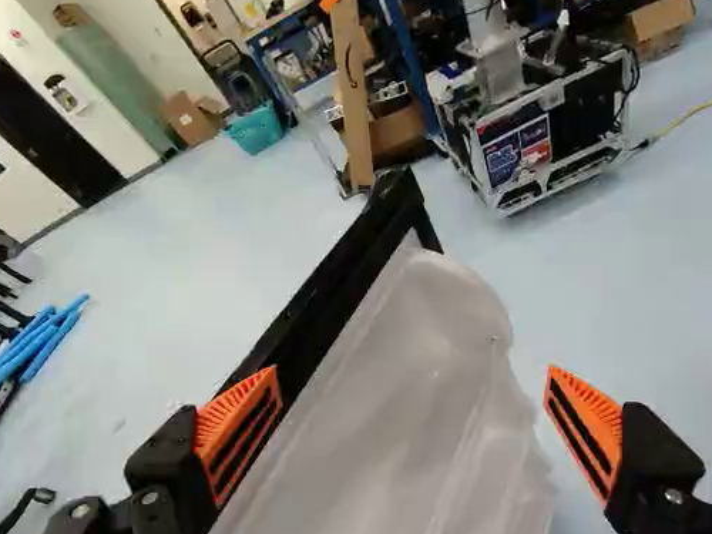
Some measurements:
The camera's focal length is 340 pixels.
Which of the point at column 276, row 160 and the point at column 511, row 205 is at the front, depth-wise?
The point at column 511, row 205.
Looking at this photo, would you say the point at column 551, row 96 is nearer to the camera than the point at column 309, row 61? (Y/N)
Y.
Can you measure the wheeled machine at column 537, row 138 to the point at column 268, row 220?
1.85 m.
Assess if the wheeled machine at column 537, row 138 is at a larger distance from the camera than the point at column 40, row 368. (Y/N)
N.
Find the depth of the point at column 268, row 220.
2.54 m.
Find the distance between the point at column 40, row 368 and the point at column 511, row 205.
3.11 m.
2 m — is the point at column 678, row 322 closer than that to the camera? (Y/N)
Y.
